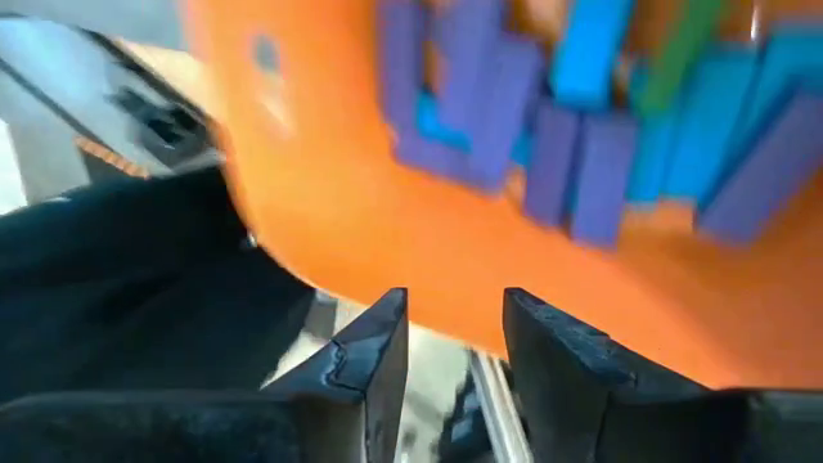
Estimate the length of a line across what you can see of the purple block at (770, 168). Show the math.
Actual size ~ 2.9 cm
Edge pixels: (750, 153), (797, 190)
Size in pixels = sqrt((797 - 750)**2 + (190 - 153)**2) = 60 px
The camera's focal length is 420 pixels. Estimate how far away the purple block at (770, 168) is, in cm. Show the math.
Distance = focal length * actual size / size in pixels = 420 * 2.9 / 60 = 20.3 cm
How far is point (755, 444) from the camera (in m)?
0.035
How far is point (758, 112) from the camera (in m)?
0.188
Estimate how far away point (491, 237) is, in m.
0.263
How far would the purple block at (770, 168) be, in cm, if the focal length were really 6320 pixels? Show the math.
Distance = focal length * actual size / size in pixels = 6320 * 2.9 / 60 = 305.5 cm
